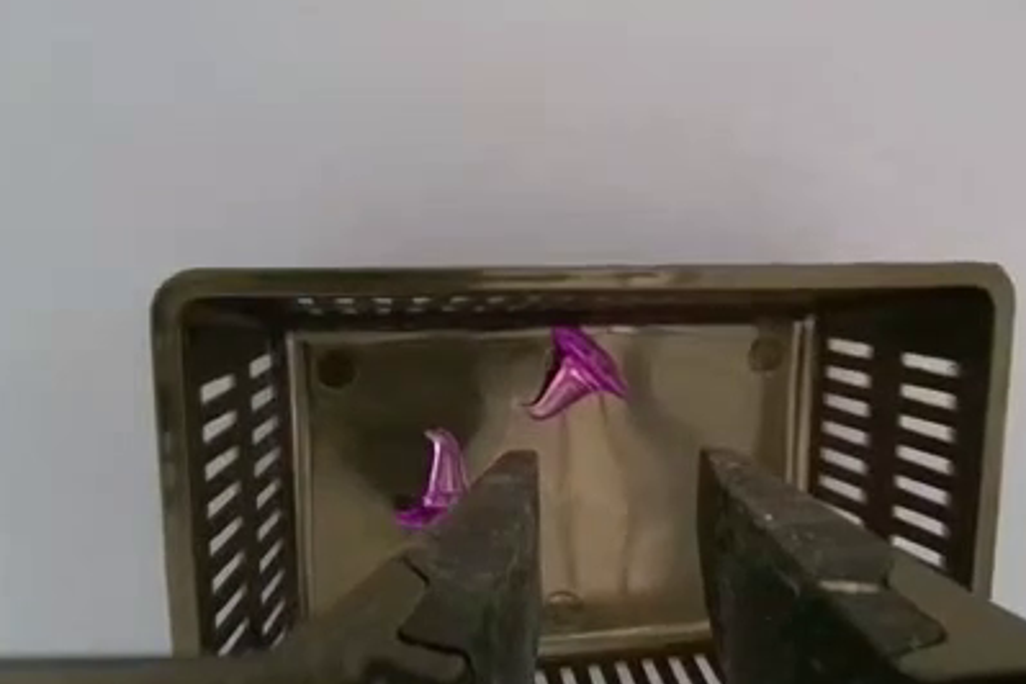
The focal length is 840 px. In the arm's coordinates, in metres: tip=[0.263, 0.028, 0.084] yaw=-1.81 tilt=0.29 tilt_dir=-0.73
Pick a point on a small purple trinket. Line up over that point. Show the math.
Small purple trinket: at (582, 369)
Where the gripper would land: (539, 399)
Gap right in the picture ≈ 0.010 m
Gap up in the picture ≈ 0.007 m
Picture right, in the arm's axes = (cos(yaw), sin(yaw)) = (cos(-1.81), sin(-1.81)) = (-0.237, -0.972)
Picture up, in the arm's axes = (-sin(yaw), cos(yaw)) = (0.972, -0.237)
Move = gap right × picture right + gap up × picture up = 0.010 × (-0.237, -0.972) + 0.007 × (0.972, -0.237) = (0.004, -0.011) m
Goal = tip + move = (0.263, 0.028) + (0.004, -0.011) = (0.267, 0.017) m
Distance to move = √(0.004² + (-0.011)²) = 0.012 m
Lined up before the move (within 0.02 m)? 0.012 < 0.02, so yes
